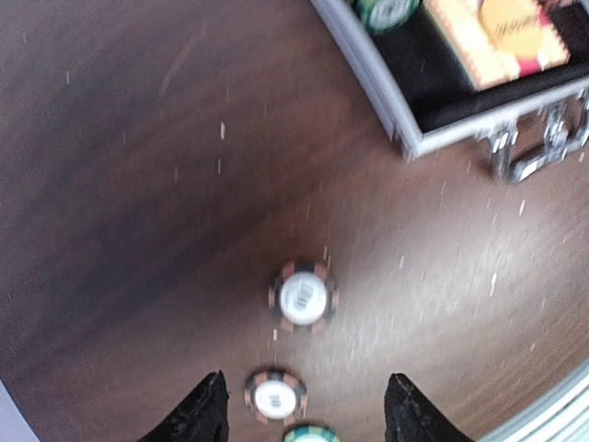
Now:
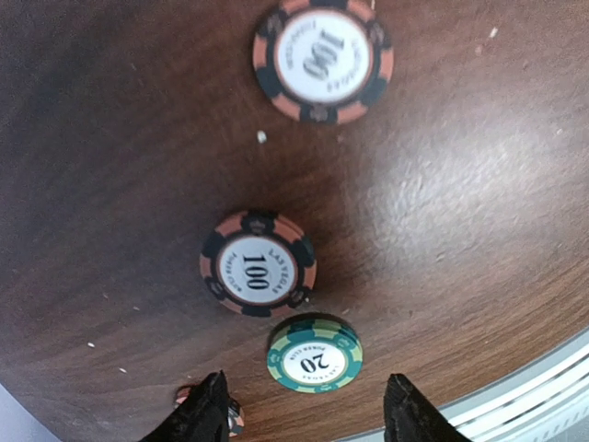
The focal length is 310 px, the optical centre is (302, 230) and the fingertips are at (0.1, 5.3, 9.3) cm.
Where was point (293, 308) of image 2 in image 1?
[296, 417]
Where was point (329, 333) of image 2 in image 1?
[318, 429]
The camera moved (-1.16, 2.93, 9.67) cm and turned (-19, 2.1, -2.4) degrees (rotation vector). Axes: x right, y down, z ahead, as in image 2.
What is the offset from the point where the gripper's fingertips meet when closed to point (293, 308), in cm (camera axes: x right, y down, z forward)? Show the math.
Match in image 1: (296, 417)
Lens distortion: too large to triangulate
Depth ≈ 10.9 cm
Right of the camera = (x - centre x) × depth / focal length = (293 - 302) × 10.9 / 310 = -0.3 cm
Down from the camera = (y - centre y) × depth / focal length = (308 - 230) × 10.9 / 310 = 2.7 cm
From the fingertips = (right, down, depth) - fingertips = (-0.3, 2.7, 10.9) - (0.1, 5.3, 9.3) = (-0.4, -2.6, 1.6) cm
Is that point where the fingertips would close? no
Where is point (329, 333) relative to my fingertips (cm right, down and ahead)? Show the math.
Match in image 1: (318, 429)
Lens distortion: large, but it mostly cancels out here
With the camera's turn undone = (318, 429) rotated by (19, -2.1, 2.4) degrees = (300, 306)
Shift in x = 300 - 329 = -29 px
Pixels from centre = 300 - 302 = -2 px
Depth = (focal length × move right - pixels from centre × move ahead) / shift = (310 × (-1.16) - (-2) × 9.67) / (-29) = (-359.6 - (-19.34)) / (-29) = -340.26 / (-29) = 11.7 cm
Right of the camera ≈ 1.0 cm
Down from the camera ≈ 4.1 cm
From the fingertips = (right, down, depth) - fingertips = (1.0, 4.1, 11.7) - (0.1, 5.3, 9.3) = (0.9, -1.2, 2.4) cm
Is that point where the fingertips would close? no
